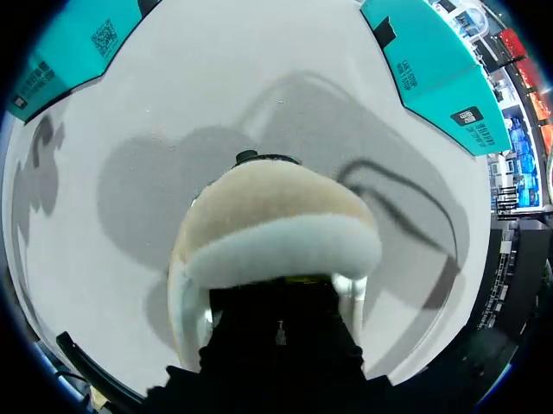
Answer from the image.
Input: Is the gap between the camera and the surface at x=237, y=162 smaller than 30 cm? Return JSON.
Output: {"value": true}
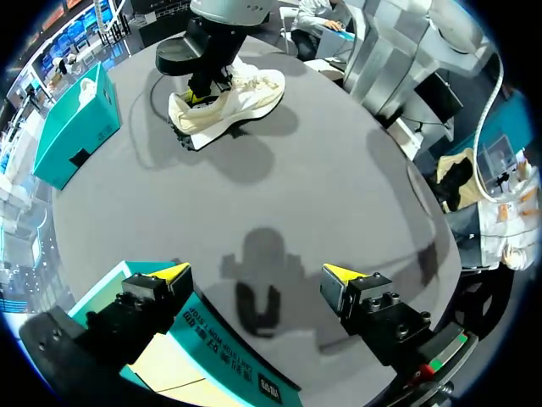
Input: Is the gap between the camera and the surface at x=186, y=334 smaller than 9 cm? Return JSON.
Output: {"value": false}
